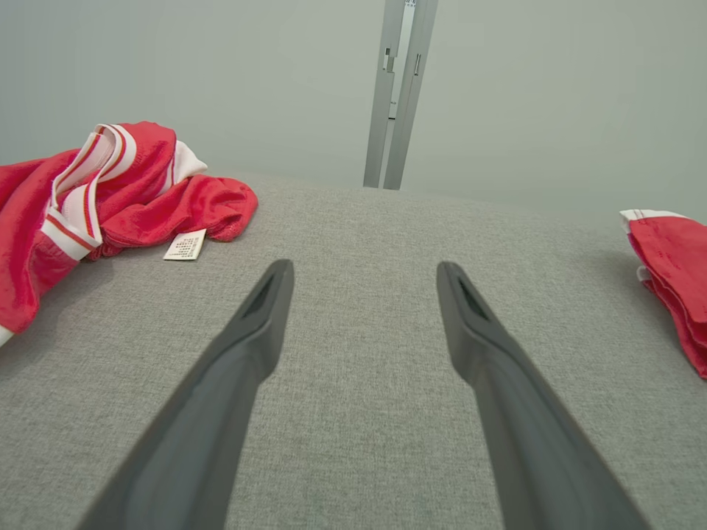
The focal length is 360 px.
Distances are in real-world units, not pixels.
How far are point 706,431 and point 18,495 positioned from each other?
0.365 meters

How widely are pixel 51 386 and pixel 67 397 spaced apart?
0.013 m

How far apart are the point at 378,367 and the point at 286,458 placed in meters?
0.073

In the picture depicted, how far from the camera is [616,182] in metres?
0.731

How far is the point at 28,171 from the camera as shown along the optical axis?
0.887 feet

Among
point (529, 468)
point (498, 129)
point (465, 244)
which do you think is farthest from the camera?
point (498, 129)

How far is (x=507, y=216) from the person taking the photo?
41.8 centimetres

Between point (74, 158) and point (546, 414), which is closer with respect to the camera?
point (546, 414)

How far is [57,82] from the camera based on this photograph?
0.645 m

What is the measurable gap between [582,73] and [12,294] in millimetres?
818

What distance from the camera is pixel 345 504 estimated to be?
16.5cm

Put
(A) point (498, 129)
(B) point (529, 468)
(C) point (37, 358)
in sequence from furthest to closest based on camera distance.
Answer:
(A) point (498, 129), (C) point (37, 358), (B) point (529, 468)

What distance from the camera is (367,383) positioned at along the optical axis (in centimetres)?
21.2

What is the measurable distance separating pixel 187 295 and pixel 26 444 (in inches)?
4.53

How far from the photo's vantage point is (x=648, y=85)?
0.621 meters

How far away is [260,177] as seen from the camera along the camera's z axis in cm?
44.7

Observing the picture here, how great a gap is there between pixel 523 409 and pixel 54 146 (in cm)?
96.6

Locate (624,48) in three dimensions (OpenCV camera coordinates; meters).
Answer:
(0.471, -0.376, 0.588)

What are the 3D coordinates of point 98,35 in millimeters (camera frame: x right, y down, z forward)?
(-455, -409, 600)

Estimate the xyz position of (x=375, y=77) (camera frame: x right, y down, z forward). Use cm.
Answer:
(4.1, -34.1, 63.3)

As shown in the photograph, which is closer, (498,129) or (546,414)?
(546,414)

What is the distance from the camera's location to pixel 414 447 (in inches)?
7.36

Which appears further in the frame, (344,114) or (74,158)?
(344,114)
